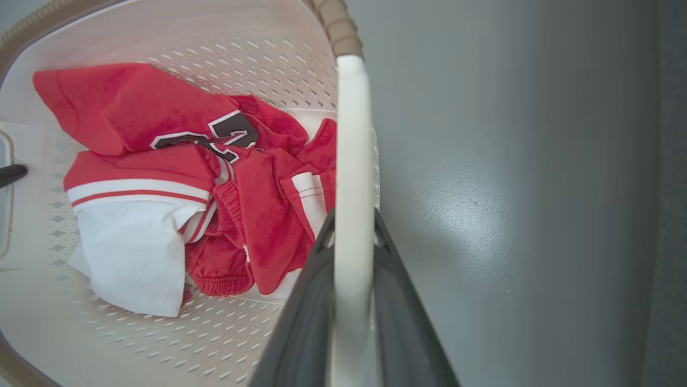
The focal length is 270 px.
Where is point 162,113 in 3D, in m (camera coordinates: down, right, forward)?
(-0.057, -0.131, 0.187)

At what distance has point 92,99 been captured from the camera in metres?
0.180

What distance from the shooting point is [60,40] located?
0.146 m

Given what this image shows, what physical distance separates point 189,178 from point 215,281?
88 millimetres

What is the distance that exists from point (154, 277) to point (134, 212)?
0.056 m

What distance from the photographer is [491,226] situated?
228mm

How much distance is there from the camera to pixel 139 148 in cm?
19.3

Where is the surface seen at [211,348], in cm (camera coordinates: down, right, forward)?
(11.6, -9.8, 19.3)

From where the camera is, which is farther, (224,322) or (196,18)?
(224,322)

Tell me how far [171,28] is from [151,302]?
20.4cm

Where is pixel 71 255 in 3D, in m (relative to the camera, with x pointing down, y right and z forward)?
(0.054, -0.238, 0.220)

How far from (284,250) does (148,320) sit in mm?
124

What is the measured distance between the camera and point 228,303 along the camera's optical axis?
23.1 centimetres

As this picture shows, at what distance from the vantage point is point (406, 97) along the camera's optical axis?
233mm

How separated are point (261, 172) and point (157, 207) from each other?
8.1cm

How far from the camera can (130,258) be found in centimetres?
20.1

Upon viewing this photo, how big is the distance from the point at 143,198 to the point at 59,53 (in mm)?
104

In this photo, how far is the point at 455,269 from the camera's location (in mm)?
232

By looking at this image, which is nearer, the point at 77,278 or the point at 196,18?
the point at 196,18

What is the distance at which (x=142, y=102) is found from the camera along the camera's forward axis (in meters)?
0.180
